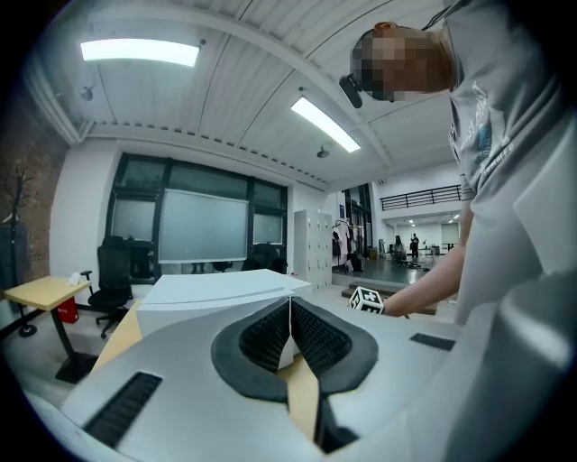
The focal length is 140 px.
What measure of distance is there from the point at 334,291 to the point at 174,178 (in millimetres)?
3960

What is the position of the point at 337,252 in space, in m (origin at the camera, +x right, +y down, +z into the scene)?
(1.322, 0.629, 3.635)

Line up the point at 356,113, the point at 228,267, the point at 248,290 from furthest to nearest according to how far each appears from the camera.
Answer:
the point at 228,267 > the point at 356,113 > the point at 248,290

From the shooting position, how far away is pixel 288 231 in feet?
10.837

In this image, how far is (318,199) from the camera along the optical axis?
3.739 m

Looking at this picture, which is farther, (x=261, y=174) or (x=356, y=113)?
(x=261, y=174)

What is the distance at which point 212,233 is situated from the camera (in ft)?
7.846

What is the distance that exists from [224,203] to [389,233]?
7.886 metres

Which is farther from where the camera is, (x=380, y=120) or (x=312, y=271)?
(x=312, y=271)

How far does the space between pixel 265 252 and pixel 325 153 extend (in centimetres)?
174.3

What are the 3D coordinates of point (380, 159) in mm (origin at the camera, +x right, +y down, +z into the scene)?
(1979, -1533, 2454)

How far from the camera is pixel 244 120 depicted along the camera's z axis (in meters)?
1.674

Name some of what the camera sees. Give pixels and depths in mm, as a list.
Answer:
- microwave (216, 290): 336 mm

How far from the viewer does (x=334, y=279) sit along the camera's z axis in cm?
330.5

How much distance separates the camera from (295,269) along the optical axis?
3013mm

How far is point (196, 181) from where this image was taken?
229.2 centimetres

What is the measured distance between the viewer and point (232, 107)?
1.411 m

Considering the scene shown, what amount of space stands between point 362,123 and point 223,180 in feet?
8.873
